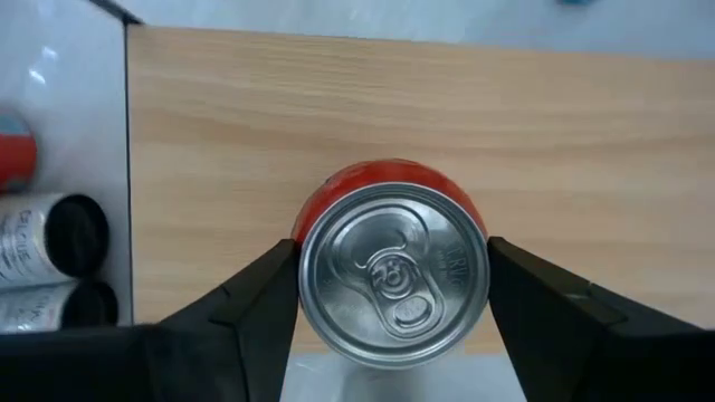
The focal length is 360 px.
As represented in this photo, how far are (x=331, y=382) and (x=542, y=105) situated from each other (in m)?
0.248

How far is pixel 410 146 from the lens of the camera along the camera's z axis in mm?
218

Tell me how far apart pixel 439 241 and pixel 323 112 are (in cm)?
13.7

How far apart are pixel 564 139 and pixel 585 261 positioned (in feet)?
0.269

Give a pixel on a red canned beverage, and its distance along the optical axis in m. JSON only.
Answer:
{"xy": [393, 274], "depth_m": 0.100}

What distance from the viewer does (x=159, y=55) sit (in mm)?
205

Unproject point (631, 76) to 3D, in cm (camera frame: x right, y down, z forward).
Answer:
(16.7, -7.6, 21.8)

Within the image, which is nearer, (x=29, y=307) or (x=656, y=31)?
(x=29, y=307)

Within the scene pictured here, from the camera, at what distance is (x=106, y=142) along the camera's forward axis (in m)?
0.248

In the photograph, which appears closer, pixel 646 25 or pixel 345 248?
pixel 345 248

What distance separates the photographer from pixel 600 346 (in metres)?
0.059

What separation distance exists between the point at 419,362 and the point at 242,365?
0.054 meters

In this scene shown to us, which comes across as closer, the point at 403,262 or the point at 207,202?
the point at 403,262

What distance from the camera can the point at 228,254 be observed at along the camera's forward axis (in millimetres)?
220

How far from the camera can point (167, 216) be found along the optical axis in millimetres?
215

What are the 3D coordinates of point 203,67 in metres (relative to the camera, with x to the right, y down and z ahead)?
(-0.088, -0.077, 0.207)

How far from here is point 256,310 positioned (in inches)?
2.82

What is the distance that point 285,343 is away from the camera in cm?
9.0
